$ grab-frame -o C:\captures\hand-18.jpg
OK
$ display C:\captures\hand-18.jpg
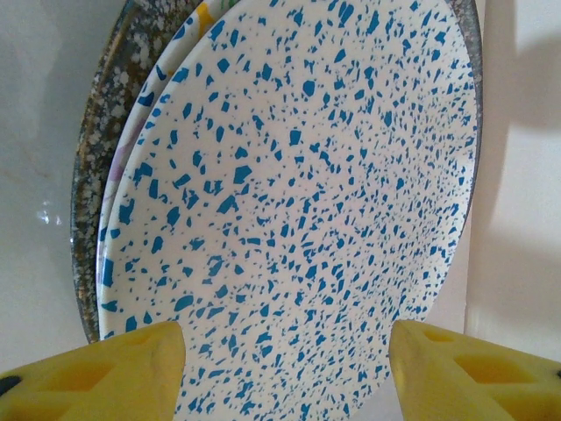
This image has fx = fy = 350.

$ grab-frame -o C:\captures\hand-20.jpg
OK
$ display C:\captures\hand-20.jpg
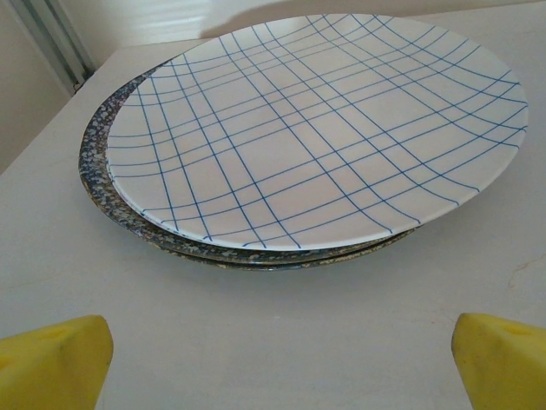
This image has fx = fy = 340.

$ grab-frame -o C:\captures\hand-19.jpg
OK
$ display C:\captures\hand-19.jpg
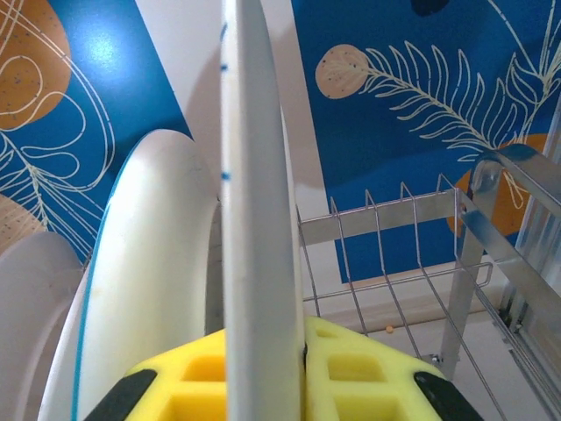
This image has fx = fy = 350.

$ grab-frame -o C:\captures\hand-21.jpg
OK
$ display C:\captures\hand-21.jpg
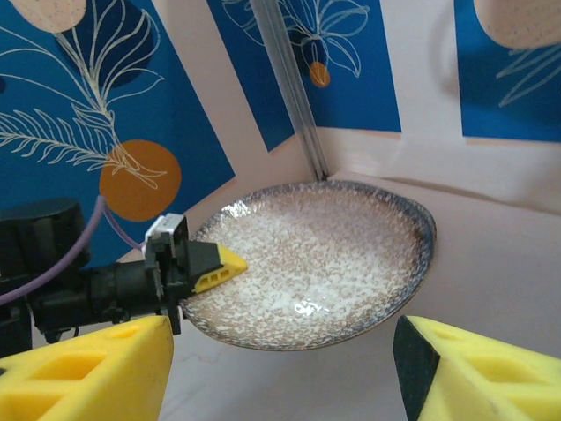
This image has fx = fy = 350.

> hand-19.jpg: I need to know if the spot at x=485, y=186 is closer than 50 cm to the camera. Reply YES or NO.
YES.
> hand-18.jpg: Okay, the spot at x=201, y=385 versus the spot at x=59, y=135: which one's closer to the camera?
The spot at x=59, y=135 sits closer.
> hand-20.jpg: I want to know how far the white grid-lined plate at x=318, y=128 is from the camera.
Looks like 20.8 cm.
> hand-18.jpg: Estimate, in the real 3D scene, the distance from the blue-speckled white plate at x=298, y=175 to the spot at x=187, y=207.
Looks like 5.1 cm.
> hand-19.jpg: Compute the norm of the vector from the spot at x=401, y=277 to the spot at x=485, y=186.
The distance is about 27.5 cm.
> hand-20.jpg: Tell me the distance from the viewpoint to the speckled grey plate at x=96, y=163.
Somewhere near 21.0 cm.
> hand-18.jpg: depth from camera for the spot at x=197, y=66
About 9.6 cm.
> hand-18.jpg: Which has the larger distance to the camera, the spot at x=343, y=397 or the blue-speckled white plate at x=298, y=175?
I'd go with the spot at x=343, y=397.
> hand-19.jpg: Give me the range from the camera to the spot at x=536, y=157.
About 21.2 cm from the camera.
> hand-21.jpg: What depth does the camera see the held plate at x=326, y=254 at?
Close to 37.1 cm.
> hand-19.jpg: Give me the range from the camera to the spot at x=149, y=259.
Depth: 9.5 cm.
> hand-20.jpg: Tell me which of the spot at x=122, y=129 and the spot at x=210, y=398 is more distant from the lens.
It would be the spot at x=122, y=129.
